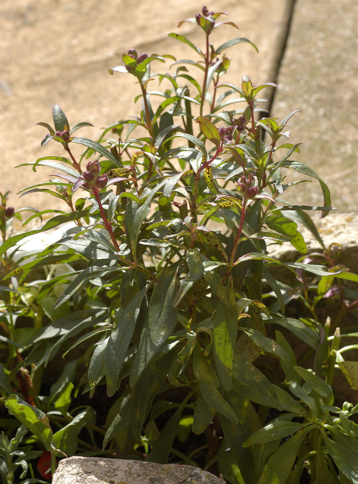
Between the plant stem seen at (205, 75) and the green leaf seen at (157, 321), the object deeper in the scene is the plant stem.
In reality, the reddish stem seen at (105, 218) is 3 millimetres wide.
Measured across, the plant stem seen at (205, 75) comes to 3 millimetres.
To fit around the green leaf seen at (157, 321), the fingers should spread 19 millimetres.
